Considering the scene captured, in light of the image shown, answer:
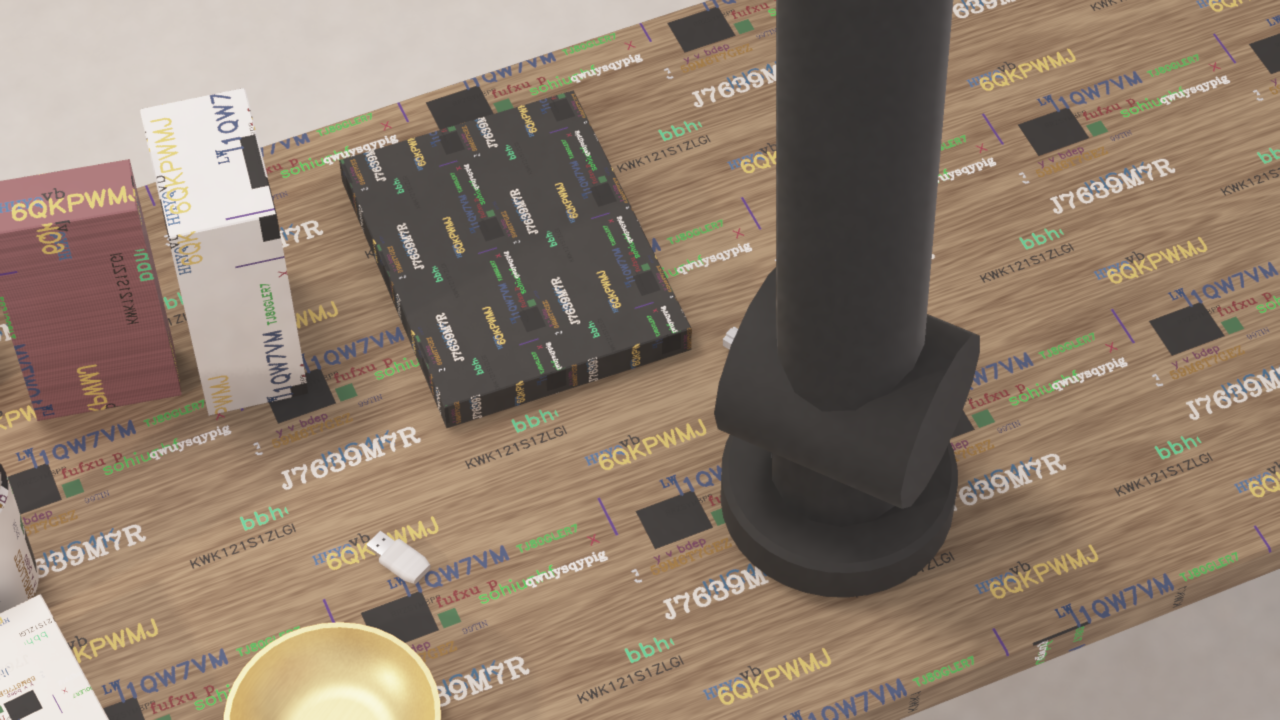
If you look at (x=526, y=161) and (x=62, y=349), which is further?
(x=526, y=161)

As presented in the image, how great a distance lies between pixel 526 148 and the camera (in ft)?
5.919

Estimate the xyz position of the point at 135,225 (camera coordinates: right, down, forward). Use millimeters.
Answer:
(-280, -75, 1588)

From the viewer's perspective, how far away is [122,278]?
5.323ft

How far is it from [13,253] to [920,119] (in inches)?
21.45

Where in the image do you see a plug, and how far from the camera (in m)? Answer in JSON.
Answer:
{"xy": [399, 558], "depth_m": 1.649}

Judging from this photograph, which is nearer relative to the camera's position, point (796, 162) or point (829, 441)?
point (796, 162)

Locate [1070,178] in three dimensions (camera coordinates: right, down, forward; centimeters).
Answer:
(27.3, -11.5, 181.8)

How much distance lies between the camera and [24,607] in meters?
1.593

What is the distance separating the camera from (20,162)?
277.7 cm

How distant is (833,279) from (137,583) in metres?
0.477

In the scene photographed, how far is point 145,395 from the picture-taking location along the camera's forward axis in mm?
1716

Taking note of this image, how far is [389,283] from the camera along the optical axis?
5.749 ft

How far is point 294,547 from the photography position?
1.662 metres

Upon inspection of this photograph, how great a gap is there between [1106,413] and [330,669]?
48.6 centimetres

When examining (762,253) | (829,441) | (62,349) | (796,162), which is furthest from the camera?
(762,253)

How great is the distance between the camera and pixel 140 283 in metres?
1.630

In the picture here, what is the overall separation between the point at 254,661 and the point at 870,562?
1.143ft
